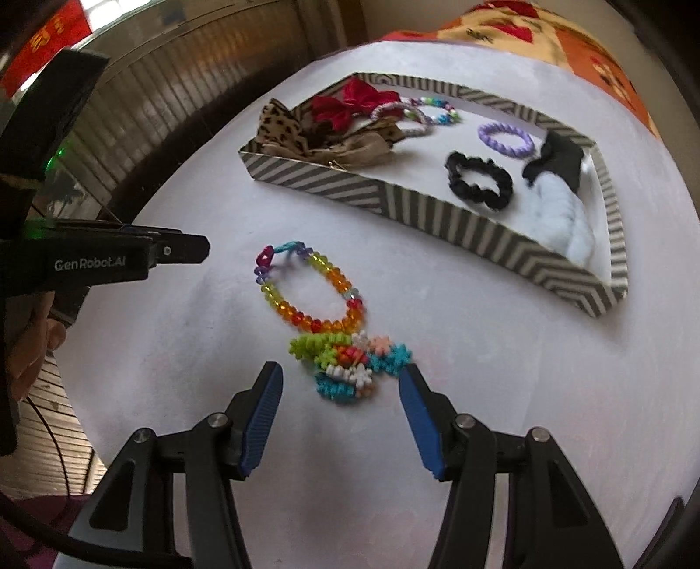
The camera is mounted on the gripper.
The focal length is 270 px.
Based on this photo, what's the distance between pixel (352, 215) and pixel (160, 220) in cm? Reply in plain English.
That's roughly 22.7 centimetres.
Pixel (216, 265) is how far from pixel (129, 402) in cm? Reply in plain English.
That's roughly 14.3 centimetres.
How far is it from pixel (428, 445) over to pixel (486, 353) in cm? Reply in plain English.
About 8.5 centimetres apart.
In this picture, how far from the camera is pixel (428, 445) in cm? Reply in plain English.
The camera is 7.4 centimetres from pixel (428, 445).
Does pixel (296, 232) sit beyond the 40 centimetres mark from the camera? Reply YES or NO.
NO.
